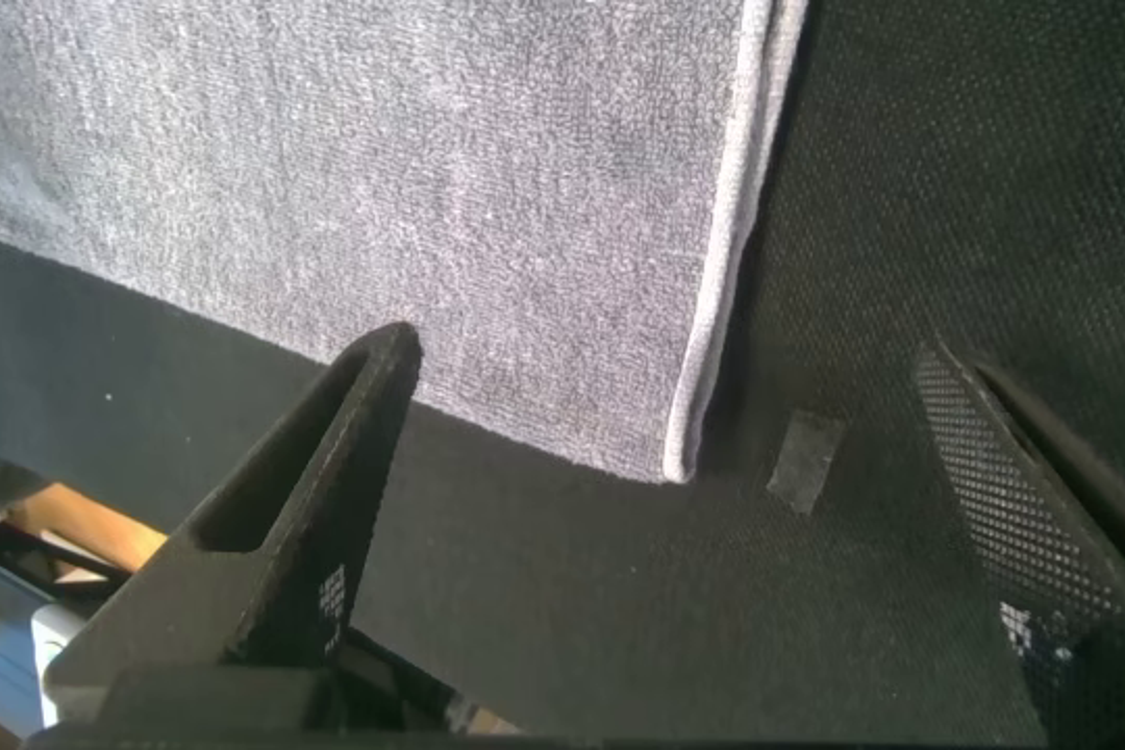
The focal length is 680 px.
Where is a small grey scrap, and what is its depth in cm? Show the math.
Location: (805, 459)
Edges: (780, 452), (827, 468)
Size in the image = sqrt((827 - 780)^2 + (468 - 452)^2) = 50 px
True size ≈ 1.3 cm
Depth = focal length * true size / size in the image = 680 * 1.3 / 50 = 17.7 cm
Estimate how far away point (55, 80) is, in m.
0.240
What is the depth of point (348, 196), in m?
0.209
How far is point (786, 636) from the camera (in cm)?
21.4
